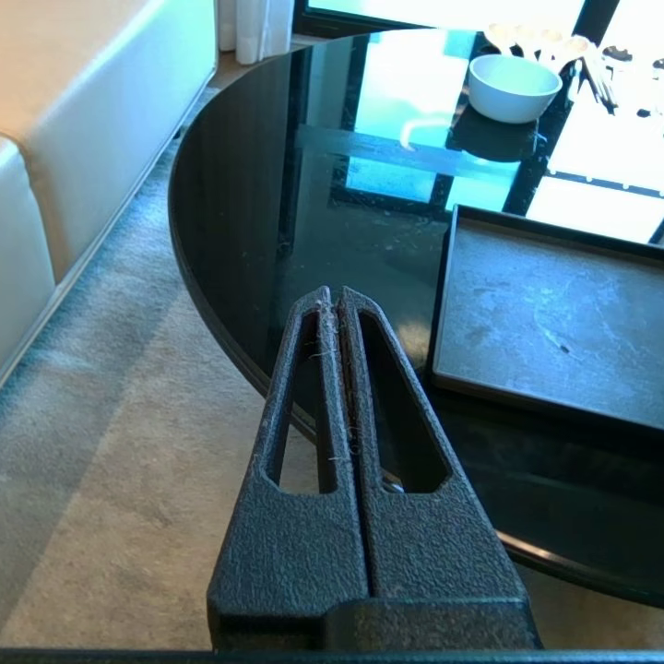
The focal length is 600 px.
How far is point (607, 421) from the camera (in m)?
0.46
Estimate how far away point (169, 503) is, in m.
0.87
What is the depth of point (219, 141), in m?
0.72
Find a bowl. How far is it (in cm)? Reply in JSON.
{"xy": [514, 84], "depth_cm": 85.0}
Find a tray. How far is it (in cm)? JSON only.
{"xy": [611, 333], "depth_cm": 53.5}
